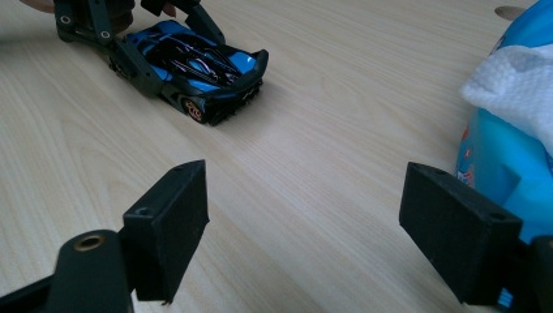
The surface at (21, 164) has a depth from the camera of 7.4 inches.
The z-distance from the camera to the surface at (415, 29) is 12.2 inches.
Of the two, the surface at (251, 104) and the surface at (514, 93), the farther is the surface at (251, 104).
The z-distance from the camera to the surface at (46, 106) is 8.9 inches.
